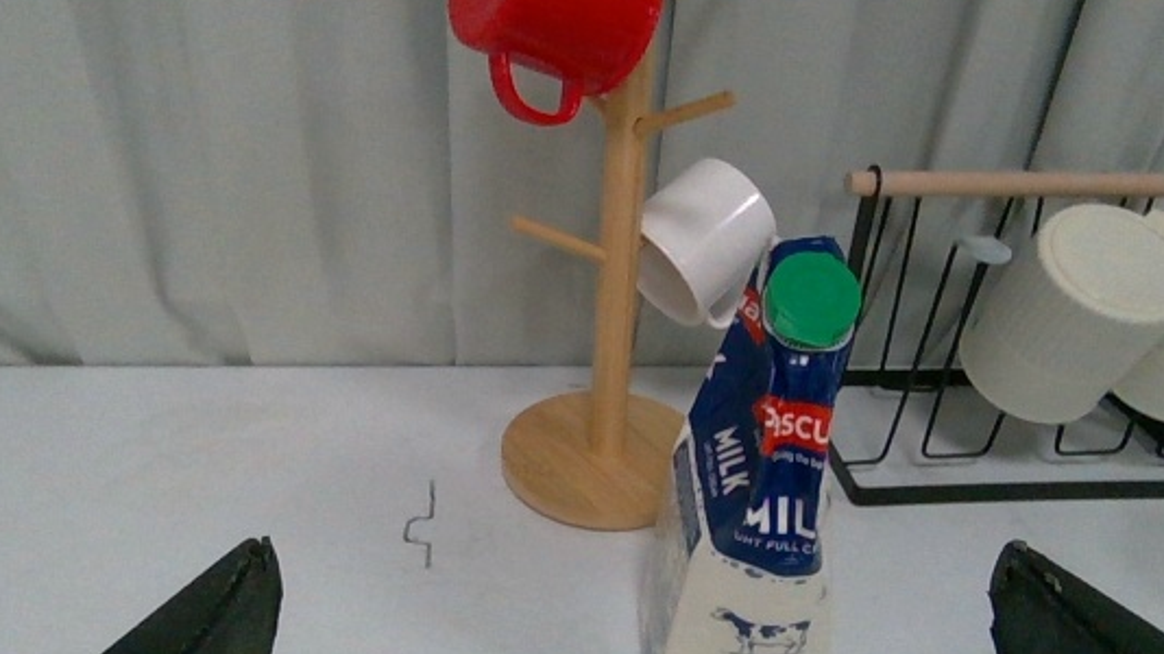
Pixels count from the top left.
Does moving the green cap @ (814, 291) leftward, as the camera sees it, eat into the gap between it and the wooden mug tree @ (587, 454)? Return JSON.
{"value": "yes"}
Which of the wooden mug tree @ (587, 454) or the green cap @ (814, 291) could be slid right, as the camera sees it, without getting any closer to the other? Return JSON.
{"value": "the green cap"}
If the image is read out row by row starting from the top, is the wooden mug tree @ (587, 454) reached after the green cap @ (814, 291)? Return JSON.
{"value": "yes"}
Which of the green cap @ (814, 291) or the wooden mug tree @ (587, 454) could a straight wire from the camera reach using the shorter length? Return JSON.
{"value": "the green cap"}
